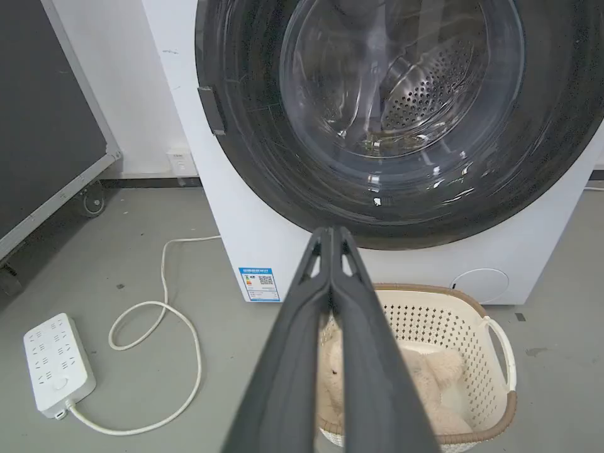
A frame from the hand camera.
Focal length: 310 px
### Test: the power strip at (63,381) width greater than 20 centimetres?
nope

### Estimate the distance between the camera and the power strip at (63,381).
56.9 centimetres

